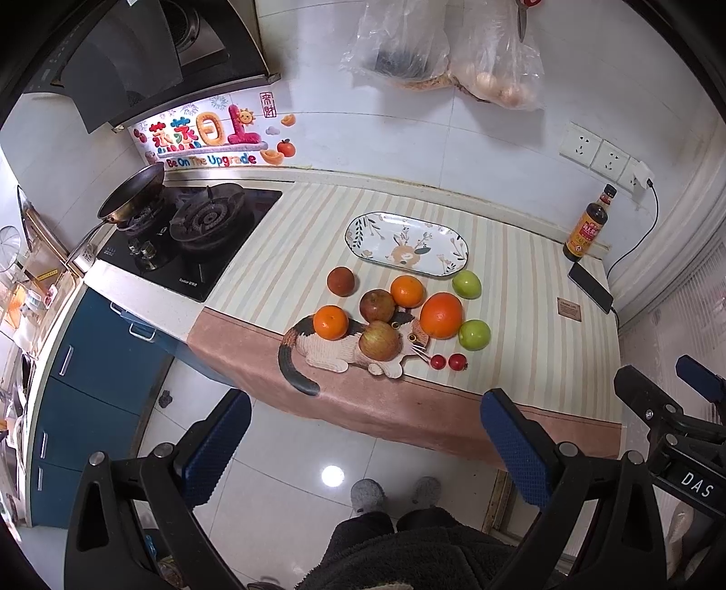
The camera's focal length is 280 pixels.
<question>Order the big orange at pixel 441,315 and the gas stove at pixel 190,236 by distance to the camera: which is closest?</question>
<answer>The big orange</answer>
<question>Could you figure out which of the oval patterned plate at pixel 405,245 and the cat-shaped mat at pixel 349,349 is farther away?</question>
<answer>The oval patterned plate</answer>
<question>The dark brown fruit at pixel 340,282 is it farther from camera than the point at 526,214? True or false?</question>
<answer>False</answer>
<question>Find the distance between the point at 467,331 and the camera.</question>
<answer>Around 473 millimeters</answer>
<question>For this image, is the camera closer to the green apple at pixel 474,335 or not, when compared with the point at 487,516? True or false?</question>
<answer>True</answer>
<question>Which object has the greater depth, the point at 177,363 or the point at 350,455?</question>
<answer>The point at 177,363</answer>
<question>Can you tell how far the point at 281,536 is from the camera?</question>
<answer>Around 884 millimeters</answer>
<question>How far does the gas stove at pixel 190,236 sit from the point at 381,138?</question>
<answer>Around 572 millimeters</answer>
